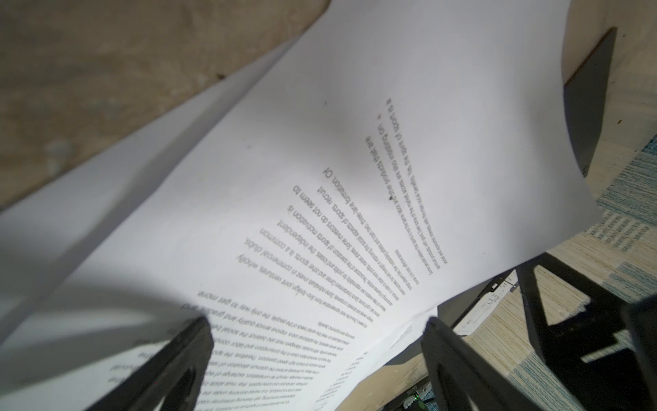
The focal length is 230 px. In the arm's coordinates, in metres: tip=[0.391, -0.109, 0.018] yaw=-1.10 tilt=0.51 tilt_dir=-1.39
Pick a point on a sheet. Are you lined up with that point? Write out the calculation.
Sheet: pixel (386, 176)
Where the gripper would land: (303, 305)
Offset right in the picture ≈ 0.034 m
Offset up in the picture ≈ 0.054 m
Picture right, in the arm's axes = (cos(yaw), sin(yaw)) = (cos(-1.10), sin(-1.10)) = (0.454, -0.891)
Picture up, in the arm's axes = (-sin(yaw), cos(yaw)) = (0.891, 0.454)
Move = offset right · picture right + offset up · picture up = 0.034 · (0.454, -0.891) + 0.054 · (0.891, 0.454) = (0.064, -0.006) m
Target = tip + move = (0.391, -0.109) + (0.064, -0.006) = (0.455, -0.115) m
Distance to move = √(0.064² + (-0.006)²) = 0.064 m
Lined up (within 0.02 m)? 0.064 ≥ 0.02, so no
